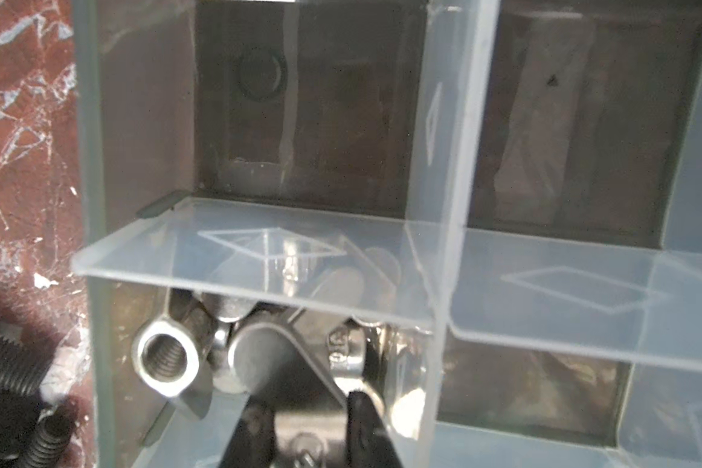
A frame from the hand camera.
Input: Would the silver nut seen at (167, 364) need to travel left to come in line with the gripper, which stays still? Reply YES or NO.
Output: NO
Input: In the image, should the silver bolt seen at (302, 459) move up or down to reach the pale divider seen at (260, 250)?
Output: up
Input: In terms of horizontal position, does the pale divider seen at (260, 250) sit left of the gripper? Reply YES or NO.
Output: YES
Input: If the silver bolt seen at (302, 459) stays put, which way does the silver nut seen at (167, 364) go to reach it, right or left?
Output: right
